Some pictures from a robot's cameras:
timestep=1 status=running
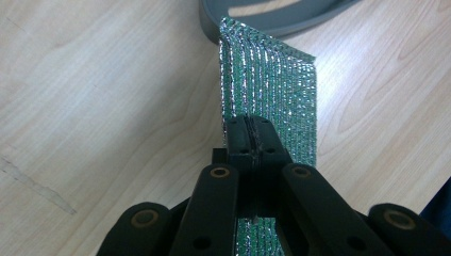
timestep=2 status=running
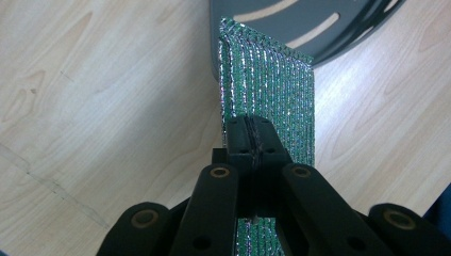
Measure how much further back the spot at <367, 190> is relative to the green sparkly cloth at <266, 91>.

Roughly 0.099 meters

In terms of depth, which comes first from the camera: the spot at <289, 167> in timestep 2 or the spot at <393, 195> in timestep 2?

The spot at <289, 167> in timestep 2

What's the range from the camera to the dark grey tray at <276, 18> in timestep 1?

Roughly 0.196 meters

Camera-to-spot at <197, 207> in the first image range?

Roughly 0.059 meters

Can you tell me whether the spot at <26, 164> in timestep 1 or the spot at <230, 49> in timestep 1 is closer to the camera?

The spot at <230, 49> in timestep 1

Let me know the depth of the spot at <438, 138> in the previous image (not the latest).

Roughly 0.226 meters

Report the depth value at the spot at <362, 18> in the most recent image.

Roughly 0.234 meters

